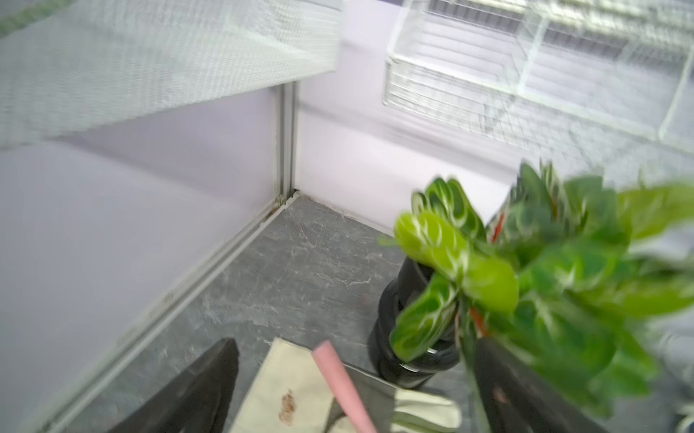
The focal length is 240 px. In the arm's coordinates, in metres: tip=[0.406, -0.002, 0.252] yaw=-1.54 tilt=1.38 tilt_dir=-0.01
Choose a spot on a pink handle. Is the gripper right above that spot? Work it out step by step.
Pink handle: pixel (338, 375)
Where the gripper would land: below the picture
Gap right in the picture ~ 0.032 m
Gap up in the picture ~ 0.068 m
Picture right, in the arm's axes = (cos(yaw), sin(yaw)) = (cos(-1.54), sin(-1.54)) = (0.031, -1.000)
Picture up, in the arm's axes = (-sin(yaw), cos(yaw)) = (1.000, 0.031)
Move = gap right * picture right + gap up * picture up = 0.032 * (0.031, -1.000) + 0.068 * (1.000, 0.031) = (0.069, -0.030) m
Goal = tip + move = (0.406, -0.002) + (0.069, -0.030) = (0.475, -0.032) m
Length of the move = sqrt(0.069**2 + (-0.030)**2) = 0.075 m
Lined up (within 0.02 m)? 0.075 >= 0.02, so no
